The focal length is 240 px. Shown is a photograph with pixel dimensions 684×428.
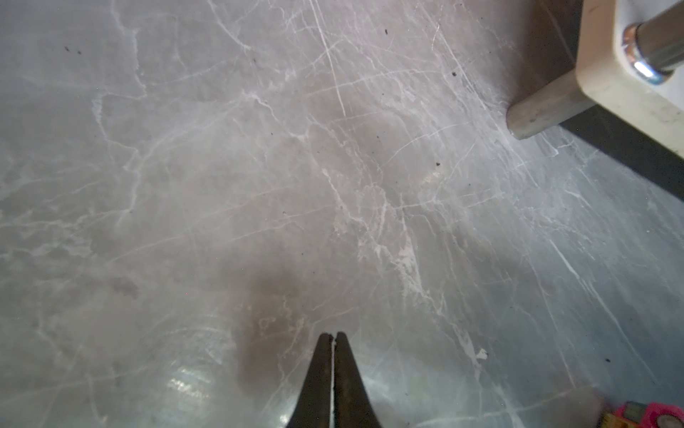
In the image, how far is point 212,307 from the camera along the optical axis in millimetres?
116

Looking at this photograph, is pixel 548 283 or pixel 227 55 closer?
pixel 227 55

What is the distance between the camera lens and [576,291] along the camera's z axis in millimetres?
166

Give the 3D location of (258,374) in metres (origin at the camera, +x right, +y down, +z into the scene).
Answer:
(-0.036, 0.074, 0.115)

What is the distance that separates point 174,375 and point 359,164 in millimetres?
135

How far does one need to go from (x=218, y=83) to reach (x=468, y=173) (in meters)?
0.164

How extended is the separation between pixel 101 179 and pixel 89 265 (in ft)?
0.122

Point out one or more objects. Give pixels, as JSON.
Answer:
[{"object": "pink car", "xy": [654, 414]}]

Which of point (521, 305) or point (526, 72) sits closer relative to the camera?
point (521, 305)

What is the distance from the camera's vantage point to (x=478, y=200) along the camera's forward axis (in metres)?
0.160

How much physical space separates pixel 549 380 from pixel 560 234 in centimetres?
9.0

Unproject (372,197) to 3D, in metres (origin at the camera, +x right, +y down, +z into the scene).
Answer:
(0.023, -0.007, 0.144)

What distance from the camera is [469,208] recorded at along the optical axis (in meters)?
0.158

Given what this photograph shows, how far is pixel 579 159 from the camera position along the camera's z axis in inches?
7.42

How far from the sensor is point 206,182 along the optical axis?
12.4 centimetres

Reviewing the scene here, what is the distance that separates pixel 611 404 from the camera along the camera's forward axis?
0.157 metres

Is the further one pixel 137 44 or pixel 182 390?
pixel 137 44

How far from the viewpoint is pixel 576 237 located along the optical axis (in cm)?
17.5
